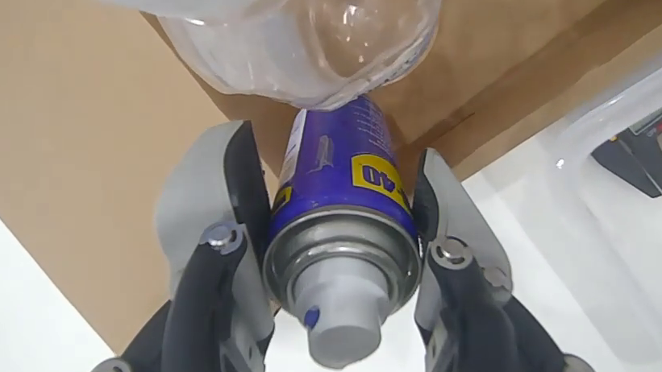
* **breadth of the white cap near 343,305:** 2 cm
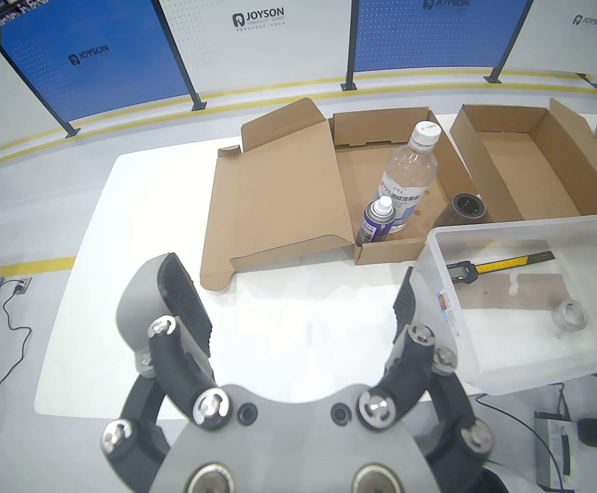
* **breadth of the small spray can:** 4 cm
